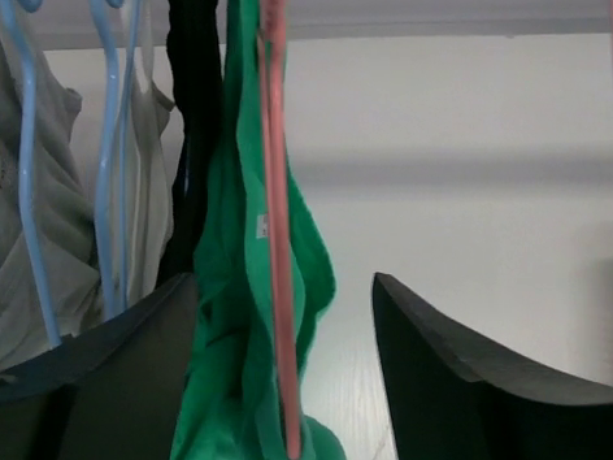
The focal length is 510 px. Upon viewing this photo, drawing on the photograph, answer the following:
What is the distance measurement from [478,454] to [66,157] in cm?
41.7

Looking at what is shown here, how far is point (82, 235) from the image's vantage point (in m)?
0.404

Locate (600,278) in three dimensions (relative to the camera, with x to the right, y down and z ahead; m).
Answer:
(0.316, 0.052, 0.555)

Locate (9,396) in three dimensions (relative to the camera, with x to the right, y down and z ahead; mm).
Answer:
(-36, 20, 61)

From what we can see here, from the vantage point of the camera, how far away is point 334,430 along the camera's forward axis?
507mm

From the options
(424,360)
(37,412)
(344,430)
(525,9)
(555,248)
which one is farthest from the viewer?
(525,9)

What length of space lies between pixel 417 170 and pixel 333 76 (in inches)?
6.07

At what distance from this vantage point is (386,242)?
0.559 metres

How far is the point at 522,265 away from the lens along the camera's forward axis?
0.557m

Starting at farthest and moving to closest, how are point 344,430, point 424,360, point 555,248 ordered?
point 555,248 > point 344,430 > point 424,360

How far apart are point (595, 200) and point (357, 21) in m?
0.350

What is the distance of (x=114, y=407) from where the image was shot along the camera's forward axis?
8.1cm

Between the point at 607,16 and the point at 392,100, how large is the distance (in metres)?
0.303

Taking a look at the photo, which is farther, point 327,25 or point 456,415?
point 327,25

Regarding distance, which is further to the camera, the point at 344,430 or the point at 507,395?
the point at 344,430

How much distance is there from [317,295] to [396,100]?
1.156 feet

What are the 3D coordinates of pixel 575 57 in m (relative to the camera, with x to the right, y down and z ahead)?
(0.330, -0.211, 0.629)

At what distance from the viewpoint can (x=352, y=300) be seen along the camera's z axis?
542 mm

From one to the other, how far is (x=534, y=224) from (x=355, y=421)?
28.9 cm

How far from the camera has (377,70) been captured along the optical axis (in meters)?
0.617

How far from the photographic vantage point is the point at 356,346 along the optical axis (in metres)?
0.529

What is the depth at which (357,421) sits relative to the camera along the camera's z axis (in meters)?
0.509

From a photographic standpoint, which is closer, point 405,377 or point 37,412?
point 37,412
